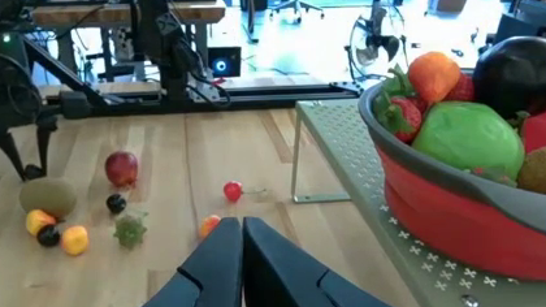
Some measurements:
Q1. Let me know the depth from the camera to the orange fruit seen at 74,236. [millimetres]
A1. About 468 millimetres.

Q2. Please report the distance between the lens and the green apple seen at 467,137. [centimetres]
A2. About 26 centimetres.

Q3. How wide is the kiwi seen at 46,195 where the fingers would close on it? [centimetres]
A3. Best guess: 4 centimetres.

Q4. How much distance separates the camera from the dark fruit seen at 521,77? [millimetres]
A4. The camera is 270 millimetres from the dark fruit seen at 521,77.

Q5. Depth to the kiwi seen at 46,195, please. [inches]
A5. Depth: 20 inches.

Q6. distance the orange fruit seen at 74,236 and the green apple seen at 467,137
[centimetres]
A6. Around 38 centimetres.

